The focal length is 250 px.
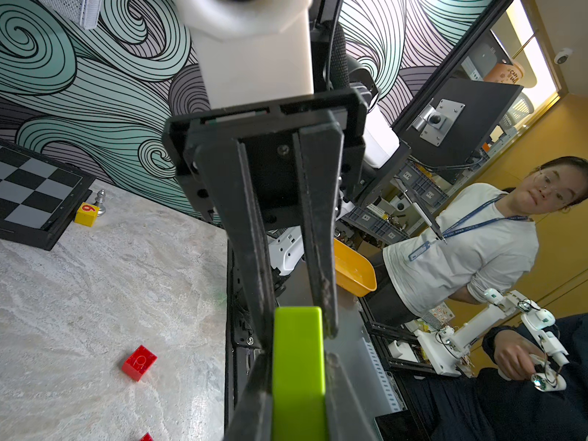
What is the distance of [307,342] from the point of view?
7.7cm

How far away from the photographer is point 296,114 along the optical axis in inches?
4.69

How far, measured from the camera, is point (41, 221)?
0.40 m

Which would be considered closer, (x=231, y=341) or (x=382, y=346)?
(x=231, y=341)

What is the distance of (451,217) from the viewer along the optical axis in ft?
3.59

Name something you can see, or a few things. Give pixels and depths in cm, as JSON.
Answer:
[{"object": "yellow die", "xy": [85, 213], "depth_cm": 47.7}]

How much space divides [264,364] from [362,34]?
0.70 metres

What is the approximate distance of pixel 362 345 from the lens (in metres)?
0.74

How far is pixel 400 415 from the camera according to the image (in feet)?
1.98

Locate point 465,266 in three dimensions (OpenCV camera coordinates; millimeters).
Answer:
(709, 179, 1016)

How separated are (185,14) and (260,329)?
11.1cm

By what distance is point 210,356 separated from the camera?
0.45 m

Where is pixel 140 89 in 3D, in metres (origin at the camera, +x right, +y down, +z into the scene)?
(-0.350, -0.280, 0.570)

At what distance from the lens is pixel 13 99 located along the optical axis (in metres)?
0.53

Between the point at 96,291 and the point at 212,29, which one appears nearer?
the point at 212,29

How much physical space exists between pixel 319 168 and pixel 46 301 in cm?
48.0

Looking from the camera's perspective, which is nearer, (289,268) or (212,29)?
(212,29)

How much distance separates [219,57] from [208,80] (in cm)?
1.2
